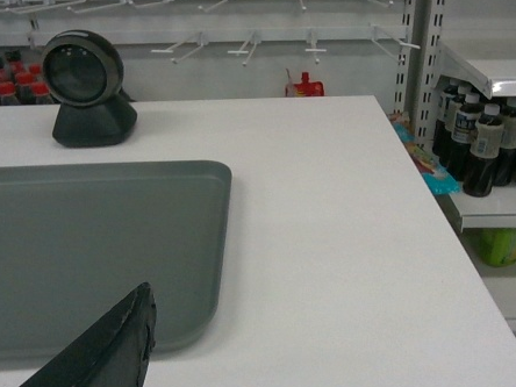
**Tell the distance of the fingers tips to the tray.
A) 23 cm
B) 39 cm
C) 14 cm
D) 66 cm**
B

